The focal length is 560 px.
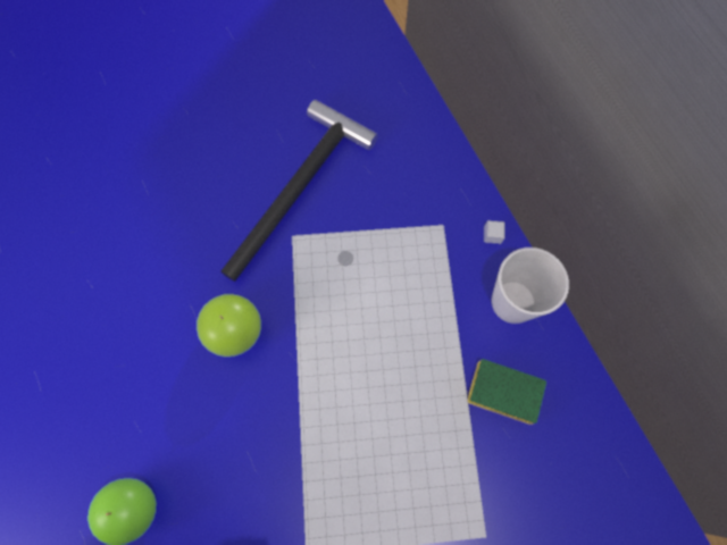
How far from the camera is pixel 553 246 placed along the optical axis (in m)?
1.265

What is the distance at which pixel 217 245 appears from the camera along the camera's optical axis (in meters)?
0.796

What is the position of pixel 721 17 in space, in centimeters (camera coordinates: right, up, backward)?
(42.5, 30.3, -64.3)

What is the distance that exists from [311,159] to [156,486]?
47.9cm

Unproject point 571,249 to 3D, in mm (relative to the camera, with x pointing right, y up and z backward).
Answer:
(454, 51, -1192)

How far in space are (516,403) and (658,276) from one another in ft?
1.446

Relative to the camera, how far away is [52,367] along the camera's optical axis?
741 millimetres

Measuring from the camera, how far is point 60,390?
73.2 cm

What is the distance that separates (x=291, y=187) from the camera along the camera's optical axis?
79.7 cm

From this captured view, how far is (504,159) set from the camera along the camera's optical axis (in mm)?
1315

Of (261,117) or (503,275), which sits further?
(261,117)

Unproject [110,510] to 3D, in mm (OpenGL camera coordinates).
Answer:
(-278, -262, -625)

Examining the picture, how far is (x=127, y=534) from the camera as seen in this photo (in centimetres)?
62.7

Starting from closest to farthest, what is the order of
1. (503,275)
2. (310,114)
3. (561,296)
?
(561,296) < (503,275) < (310,114)

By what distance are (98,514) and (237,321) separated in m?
0.257

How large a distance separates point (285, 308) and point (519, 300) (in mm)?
324

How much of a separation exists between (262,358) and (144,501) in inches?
8.36

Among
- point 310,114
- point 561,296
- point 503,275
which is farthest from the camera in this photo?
point 310,114

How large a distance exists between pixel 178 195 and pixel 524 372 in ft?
1.789

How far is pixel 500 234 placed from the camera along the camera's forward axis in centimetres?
77.6

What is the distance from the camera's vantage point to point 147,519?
0.642 meters

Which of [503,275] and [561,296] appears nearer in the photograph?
[561,296]

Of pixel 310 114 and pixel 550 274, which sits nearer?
pixel 550 274
